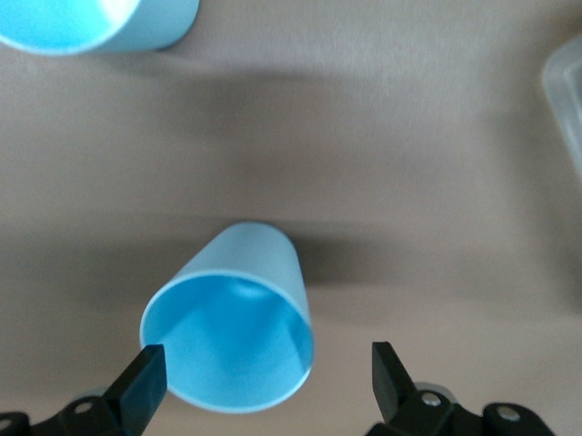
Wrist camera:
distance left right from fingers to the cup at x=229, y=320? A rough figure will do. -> left: 3 cm
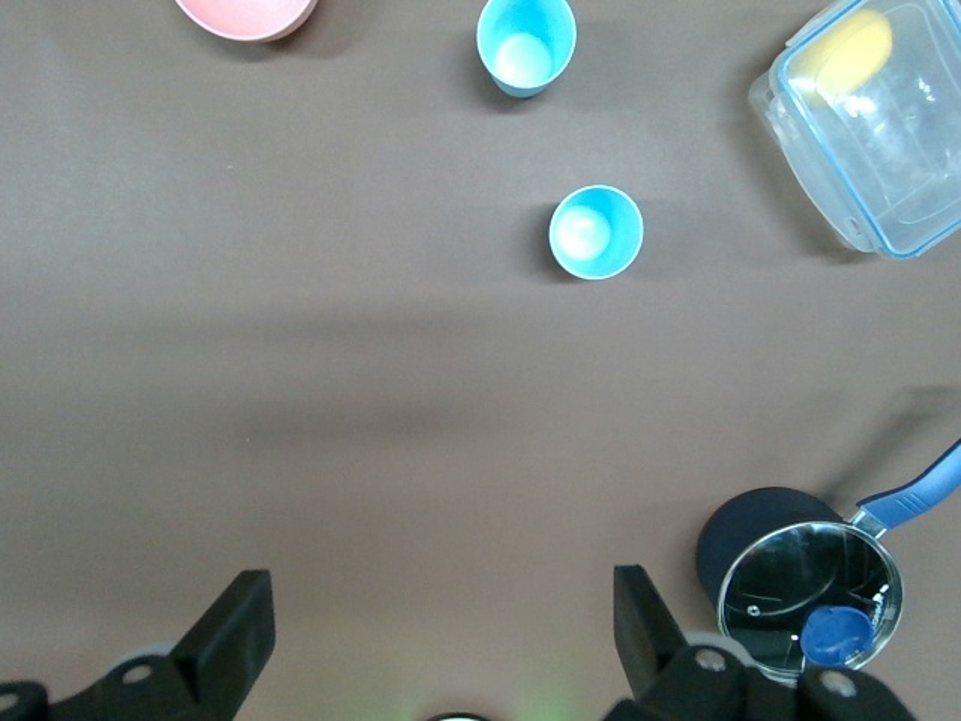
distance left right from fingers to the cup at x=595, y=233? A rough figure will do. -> right: 12 cm
